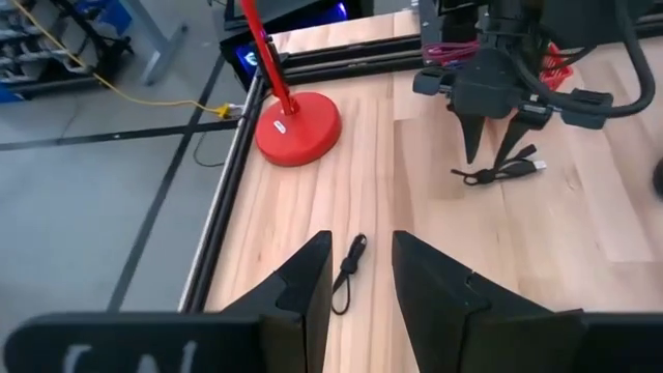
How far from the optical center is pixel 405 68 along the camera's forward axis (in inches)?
23.41

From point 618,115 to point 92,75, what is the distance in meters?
3.01

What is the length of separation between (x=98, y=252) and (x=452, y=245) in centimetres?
186.4

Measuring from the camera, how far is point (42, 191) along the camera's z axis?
2.06m

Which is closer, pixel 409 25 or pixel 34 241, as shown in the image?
pixel 409 25

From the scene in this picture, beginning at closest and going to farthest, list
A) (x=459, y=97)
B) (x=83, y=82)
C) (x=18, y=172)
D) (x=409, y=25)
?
(x=459, y=97) → (x=409, y=25) → (x=18, y=172) → (x=83, y=82)

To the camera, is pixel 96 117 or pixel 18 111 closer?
pixel 96 117

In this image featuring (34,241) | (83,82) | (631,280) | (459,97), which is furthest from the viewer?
(83,82)

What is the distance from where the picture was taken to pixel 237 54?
3.837 feet

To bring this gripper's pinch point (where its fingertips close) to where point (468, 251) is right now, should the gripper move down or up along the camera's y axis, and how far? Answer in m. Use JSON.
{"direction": "down", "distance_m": 0.055}

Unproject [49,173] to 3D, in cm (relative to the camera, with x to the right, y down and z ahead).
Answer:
(-184.0, -10.5, 214.0)

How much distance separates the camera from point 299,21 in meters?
1.18

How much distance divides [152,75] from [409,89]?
248.9 cm

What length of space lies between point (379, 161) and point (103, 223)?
6.055 feet

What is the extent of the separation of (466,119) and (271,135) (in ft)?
1.02

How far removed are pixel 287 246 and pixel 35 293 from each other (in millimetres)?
1879

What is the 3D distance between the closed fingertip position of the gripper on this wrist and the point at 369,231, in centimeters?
34.1

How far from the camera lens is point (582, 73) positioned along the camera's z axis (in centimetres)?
50.1

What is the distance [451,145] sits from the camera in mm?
487

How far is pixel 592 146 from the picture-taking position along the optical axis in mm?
434

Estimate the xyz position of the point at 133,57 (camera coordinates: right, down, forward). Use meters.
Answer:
(-1.646, -1.082, 2.718)

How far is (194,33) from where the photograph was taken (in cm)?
270.9

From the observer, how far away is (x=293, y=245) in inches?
18.22

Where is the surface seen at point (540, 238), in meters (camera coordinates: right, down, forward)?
(0.240, 0.057, 0.387)

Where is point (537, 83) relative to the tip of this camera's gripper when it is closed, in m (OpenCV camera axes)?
(0.161, -0.109, 0.171)

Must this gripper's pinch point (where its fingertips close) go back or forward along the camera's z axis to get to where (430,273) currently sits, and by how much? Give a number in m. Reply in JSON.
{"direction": "back", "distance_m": 0.035}
